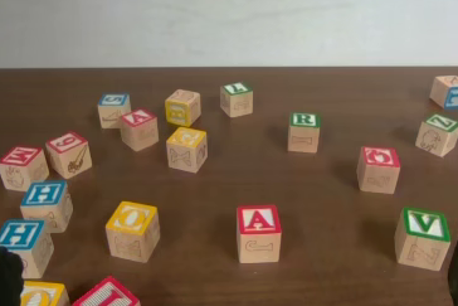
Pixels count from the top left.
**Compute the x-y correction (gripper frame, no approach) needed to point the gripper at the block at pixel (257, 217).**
Right by 2.5 centimetres, down by 12.5 centimetres.

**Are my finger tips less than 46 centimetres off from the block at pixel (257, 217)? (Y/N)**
Y.

